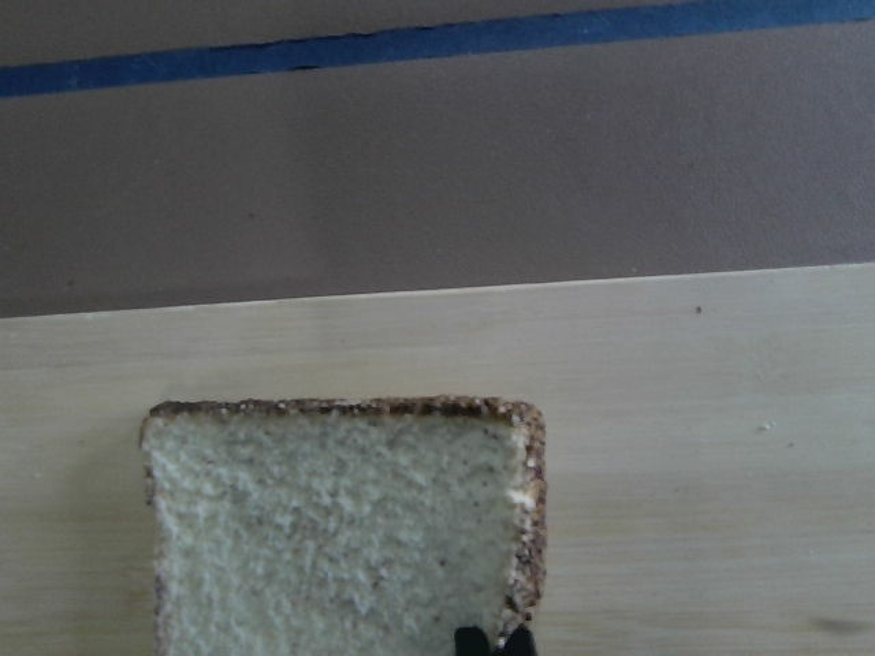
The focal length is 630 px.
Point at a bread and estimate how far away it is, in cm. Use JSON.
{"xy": [342, 533], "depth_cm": 13.5}
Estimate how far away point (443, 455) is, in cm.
13.4
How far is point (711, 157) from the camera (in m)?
0.19
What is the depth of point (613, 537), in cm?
17.8
